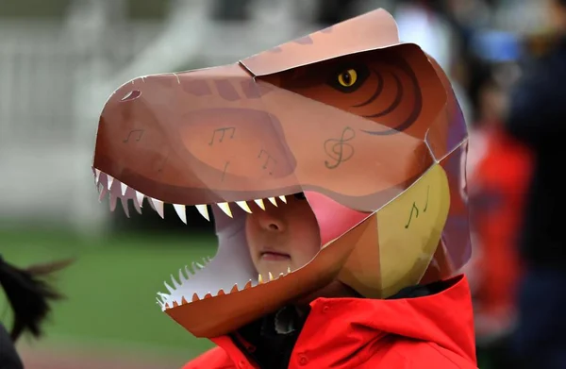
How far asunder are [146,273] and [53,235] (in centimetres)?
451

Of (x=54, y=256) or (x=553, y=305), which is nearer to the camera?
(x=553, y=305)

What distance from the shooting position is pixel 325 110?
193 inches

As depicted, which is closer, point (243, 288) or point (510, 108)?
point (243, 288)

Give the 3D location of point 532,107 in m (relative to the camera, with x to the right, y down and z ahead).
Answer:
(1.05, -0.33, 9.37)

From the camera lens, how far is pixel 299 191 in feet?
15.6

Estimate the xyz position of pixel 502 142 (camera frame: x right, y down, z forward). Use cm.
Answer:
(145, -28, 1477)

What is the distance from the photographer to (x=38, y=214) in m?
27.4

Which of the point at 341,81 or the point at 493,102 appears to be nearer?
the point at 341,81

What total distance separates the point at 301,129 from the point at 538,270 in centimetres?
474

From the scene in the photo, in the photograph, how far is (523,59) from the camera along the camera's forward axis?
12.0m

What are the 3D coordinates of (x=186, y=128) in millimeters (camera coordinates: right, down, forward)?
(-205, -118, 4715)

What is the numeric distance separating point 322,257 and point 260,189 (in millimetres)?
207

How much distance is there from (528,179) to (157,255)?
1273 cm

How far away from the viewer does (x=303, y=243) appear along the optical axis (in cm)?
501

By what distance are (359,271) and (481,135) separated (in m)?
11.6

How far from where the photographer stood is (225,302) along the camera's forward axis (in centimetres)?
486

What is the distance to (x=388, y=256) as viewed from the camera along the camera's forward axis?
16.0 feet

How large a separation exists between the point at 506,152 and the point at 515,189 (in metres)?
0.25

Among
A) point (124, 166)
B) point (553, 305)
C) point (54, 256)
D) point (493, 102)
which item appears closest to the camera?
point (124, 166)

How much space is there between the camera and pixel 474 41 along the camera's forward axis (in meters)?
21.1

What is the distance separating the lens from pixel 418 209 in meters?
4.96

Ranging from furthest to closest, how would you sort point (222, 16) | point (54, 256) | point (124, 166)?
1. point (222, 16)
2. point (54, 256)
3. point (124, 166)
